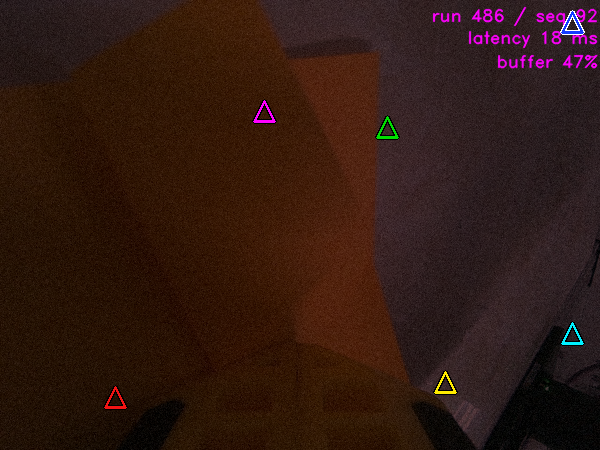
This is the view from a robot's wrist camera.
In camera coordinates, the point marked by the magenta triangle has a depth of 69 millimeters.
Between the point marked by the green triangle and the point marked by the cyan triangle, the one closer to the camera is the point marked by the green triangle.
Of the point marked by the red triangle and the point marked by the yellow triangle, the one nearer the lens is the point marked by the red triangle.
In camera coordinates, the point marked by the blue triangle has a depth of 190 millimeters.
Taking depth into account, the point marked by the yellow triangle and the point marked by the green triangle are 150 millimeters apart.
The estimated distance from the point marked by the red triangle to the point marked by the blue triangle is 256 millimeters.
